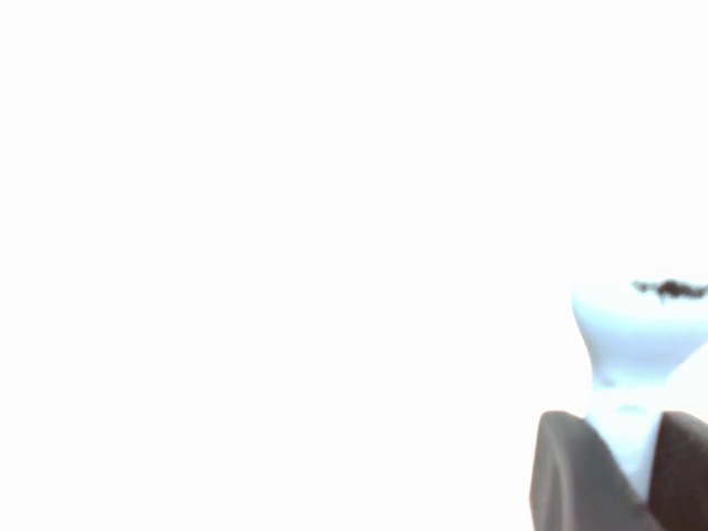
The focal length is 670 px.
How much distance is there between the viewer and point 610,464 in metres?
0.10

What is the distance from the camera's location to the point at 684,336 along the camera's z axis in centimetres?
9.1

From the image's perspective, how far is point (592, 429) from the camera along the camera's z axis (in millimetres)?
106

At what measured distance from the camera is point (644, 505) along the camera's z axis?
0.11 metres

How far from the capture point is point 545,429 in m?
0.11

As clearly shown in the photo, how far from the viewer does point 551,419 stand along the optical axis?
0.11 metres

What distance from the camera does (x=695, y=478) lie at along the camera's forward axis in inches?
3.72

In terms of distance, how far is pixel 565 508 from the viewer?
0.09m
